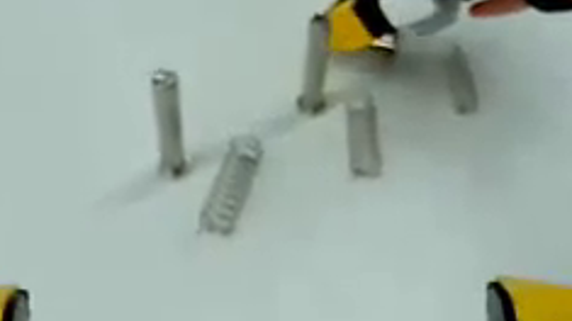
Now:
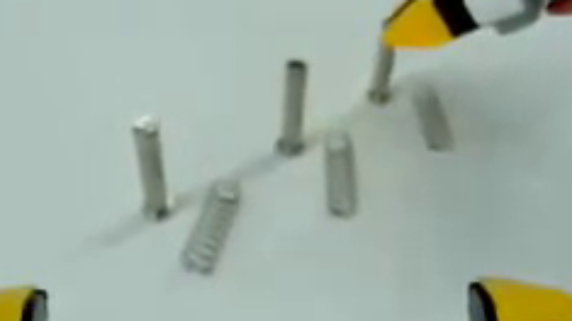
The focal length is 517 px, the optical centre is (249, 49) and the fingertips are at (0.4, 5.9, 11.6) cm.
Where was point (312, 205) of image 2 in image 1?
[334, 165]
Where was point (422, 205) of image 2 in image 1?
[446, 169]
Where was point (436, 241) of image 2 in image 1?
[459, 209]
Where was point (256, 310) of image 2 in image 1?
[275, 273]
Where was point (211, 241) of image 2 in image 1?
[231, 200]
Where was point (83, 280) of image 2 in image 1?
[95, 242]
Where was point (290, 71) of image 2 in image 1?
[313, 26]
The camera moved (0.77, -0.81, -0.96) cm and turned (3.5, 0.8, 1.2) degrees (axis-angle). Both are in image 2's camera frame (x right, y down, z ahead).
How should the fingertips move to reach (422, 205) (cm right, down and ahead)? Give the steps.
Same point in image 1: (446, 169)
Lens distortion: large, but it has little effect on this depth
Corrected for the turn = (446, 169) rotated by (-3.5, -0.8, -1.2) degrees = (444, 198)
Parallax in x = 444 - 422 = 22 px
Pixels from centre = 444 - 249 = 195 px
Depth = (focal length · move right - pixels from centre · move ahead) / parallax = (517 · 0.77 - 195 · (-0.96)) / 22 = (398.09 - (-187.2)) / 22 = 585.29 / 22 = 26.6 cm
Right of the camera ≈ 9.6 cm
Down from the camera ≈ 8.7 cm
From the fingertips = (right, down, depth) - fingertips = (9.6, 8.7, 26.6) - (0.4, 5.9, 11.6) = (9.2, 2.8, 15.0) cm
Between the fingers? no
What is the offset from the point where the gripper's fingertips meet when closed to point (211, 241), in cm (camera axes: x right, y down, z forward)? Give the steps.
Same point in image 1: (231, 200)
Lens distortion: small
Corrected for the turn = (231, 200) rotated by (-3.5, -0.8, -1.2) degrees = (227, 235)
Parallax in x = 227 - 211 = 16 px
Pixels from centre = 227 - 249 = -22 px
Depth = (focal length · move right - pixels from centre · move ahead) / parallax = (517 · 0.77 - (-22) · (-0.96)) / 16 = (398.09 - 21.12) / 16 = 376.97 / 16 = 23.6 cm
Right of the camera ≈ -1.8 cm
Down from the camera ≈ 9.2 cm
From the fingertips = (right, down, depth) - fingertips = (-1.8, 9.2, 23.6) - (0.4, 5.9, 11.6) = (-2.2, 3.3, 12.0) cm
Between the fingers? no
